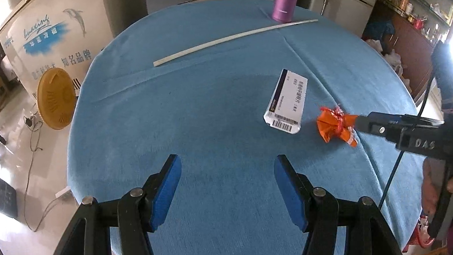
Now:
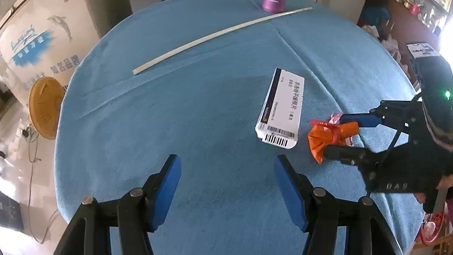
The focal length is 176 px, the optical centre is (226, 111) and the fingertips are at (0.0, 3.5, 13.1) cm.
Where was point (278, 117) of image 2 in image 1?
[284, 108]
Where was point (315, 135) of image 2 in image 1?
[322, 120]
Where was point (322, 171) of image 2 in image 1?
[323, 158]
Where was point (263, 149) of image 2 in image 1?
[270, 134]
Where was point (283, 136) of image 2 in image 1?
[288, 122]
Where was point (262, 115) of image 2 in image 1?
[270, 105]
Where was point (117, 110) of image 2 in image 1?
[137, 95]
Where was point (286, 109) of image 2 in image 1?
[290, 102]
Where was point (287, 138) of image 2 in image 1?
[292, 124]
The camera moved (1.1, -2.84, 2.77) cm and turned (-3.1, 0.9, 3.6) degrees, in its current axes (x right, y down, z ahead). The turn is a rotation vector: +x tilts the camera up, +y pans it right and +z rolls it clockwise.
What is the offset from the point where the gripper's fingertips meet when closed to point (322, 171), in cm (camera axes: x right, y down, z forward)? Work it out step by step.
Same point in image 1: (323, 158)
Lens distortion: too large to triangulate
Estimated depth: about 17.2 cm
Right of the camera: about 11.0 cm
Down from the camera: about 6.9 cm
Offset = (right, down, depth) - fingertips = (11.0, 6.9, 17.2) - (0.0, 3.5, 13.1) = (11.0, 3.4, 4.1) cm
Between the fingers? no
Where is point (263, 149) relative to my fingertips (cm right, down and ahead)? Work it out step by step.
Same point in image 1: (270, 134)
Lens distortion: small
Without the rotation = (270, 134) rotated by (3.1, -0.9, -3.6) degrees = (268, 122)
Shift in y = 122 - 149 = -27 px
Pixels from centre = 122 - 111 = 11 px
Depth = (focal length * move down - pixels from centre * move ahead) / shift = (176 * (-2.84) - 11 * 2.77) / (-27) = (-499.84 - 30.47) / (-27) = -530.31 / (-27) = 19.6 cm
Right of the camera: about 4.3 cm
Down from the camera: about 4.3 cm
Offset = (right, down, depth) - fingertips = (4.3, 4.3, 19.6) - (0.0, 3.5, 13.1) = (4.3, 0.8, 6.5) cm
Between the fingers? no
